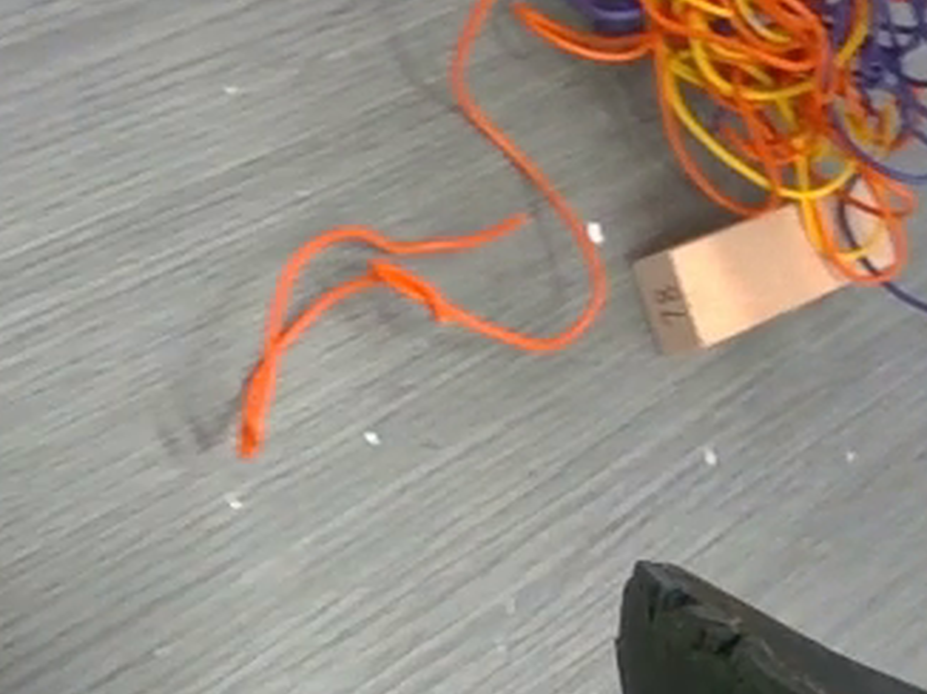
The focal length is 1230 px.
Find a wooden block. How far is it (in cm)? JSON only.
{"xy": [746, 274], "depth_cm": 29.6}
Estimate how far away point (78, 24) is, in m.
0.24
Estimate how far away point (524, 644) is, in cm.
27.4
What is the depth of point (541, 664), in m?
0.28
